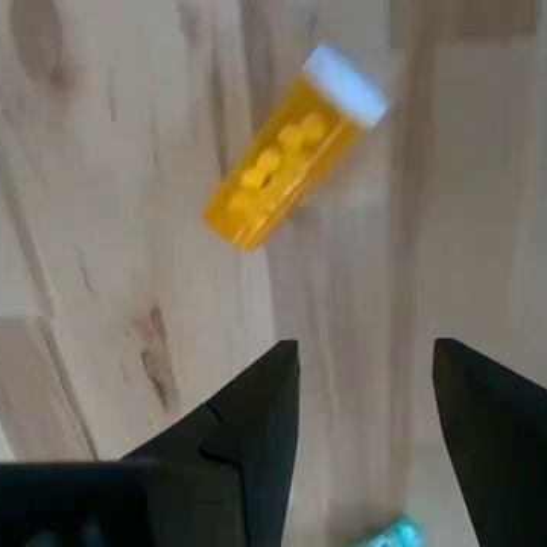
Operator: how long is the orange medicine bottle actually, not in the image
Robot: 6.6 centimetres
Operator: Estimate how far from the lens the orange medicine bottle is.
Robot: 14.1 centimetres
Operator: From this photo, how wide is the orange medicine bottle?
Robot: 2.3 centimetres
